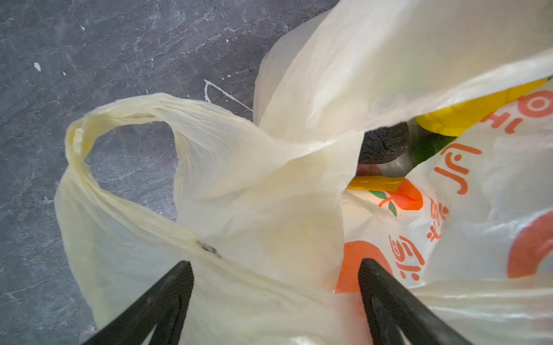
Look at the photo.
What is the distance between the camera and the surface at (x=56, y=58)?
Somewhere near 0.226 meters.
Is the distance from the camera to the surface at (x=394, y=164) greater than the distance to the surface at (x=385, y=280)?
Yes.
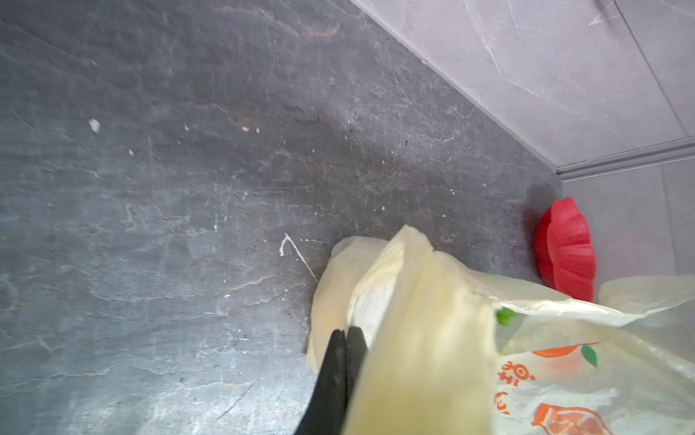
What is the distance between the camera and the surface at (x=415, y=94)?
Somewhere near 0.446 meters.
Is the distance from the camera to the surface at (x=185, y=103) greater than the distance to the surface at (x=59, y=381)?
Yes.
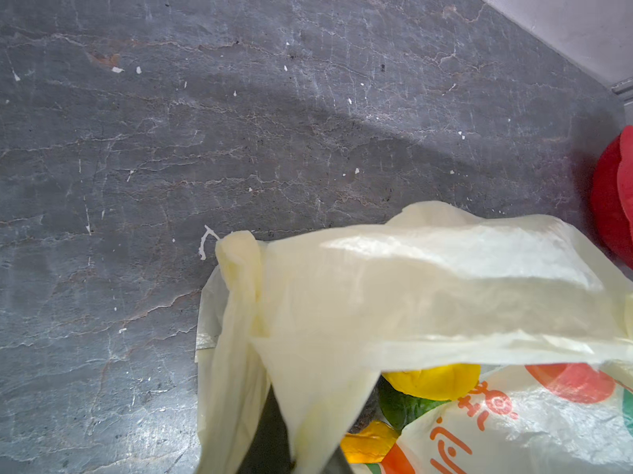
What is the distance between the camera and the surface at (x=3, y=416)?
Somewhere near 0.147 meters.
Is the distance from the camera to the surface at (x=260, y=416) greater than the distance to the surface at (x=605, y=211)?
No.
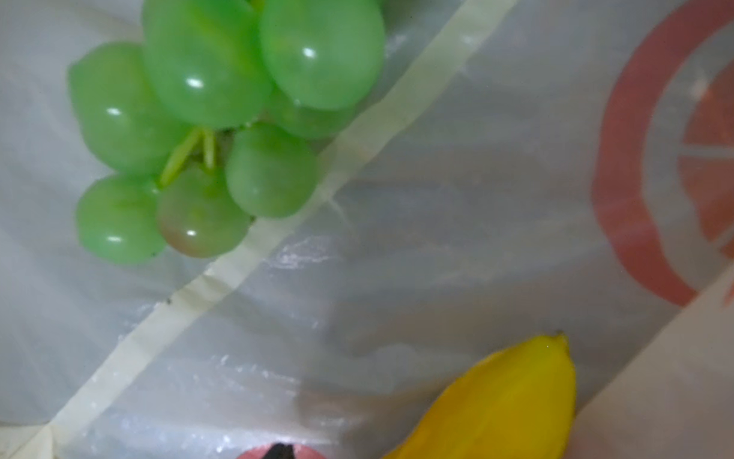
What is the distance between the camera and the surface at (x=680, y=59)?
Somewhere near 0.073 meters.
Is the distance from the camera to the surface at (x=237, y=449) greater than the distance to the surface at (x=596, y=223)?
Yes.
